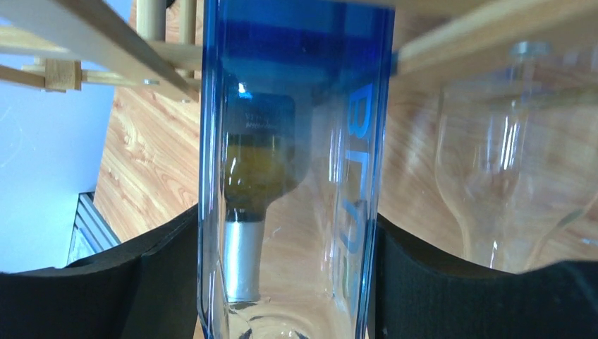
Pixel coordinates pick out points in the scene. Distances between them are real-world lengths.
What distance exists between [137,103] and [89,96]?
0.380 feet

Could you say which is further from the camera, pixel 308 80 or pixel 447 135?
pixel 447 135

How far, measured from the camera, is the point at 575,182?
17.9 centimetres

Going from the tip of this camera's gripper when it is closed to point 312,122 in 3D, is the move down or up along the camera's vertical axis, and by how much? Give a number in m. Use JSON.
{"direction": "up", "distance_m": 0.034}

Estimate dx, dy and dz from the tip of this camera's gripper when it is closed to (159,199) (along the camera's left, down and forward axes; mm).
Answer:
(190, 26, 286)

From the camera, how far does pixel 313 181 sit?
100 mm

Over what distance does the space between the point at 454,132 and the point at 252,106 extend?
0.17 m

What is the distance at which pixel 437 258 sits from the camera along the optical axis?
78mm

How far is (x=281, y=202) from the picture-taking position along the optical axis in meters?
0.10

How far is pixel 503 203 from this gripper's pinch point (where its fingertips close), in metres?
0.15

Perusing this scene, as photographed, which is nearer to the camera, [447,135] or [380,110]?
[380,110]

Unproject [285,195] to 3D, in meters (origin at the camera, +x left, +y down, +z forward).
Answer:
(0.003, 0.009, 0.099)

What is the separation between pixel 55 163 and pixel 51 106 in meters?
0.11

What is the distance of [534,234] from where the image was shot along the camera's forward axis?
0.629 feet

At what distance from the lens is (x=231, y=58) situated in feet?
0.30

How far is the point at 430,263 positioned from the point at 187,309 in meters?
0.08

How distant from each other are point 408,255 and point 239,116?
0.06m

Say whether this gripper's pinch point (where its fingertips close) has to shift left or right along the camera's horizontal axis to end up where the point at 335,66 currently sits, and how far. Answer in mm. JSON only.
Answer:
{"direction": "right", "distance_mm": 18}

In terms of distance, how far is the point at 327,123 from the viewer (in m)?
0.10

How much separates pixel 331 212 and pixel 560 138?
0.17 metres

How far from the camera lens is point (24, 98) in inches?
17.72

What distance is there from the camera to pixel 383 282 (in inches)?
3.50

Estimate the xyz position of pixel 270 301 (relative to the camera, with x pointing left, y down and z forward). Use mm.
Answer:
(9, 45, 102)

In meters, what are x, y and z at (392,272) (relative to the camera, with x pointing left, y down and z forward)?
(-0.026, 0.028, 0.081)
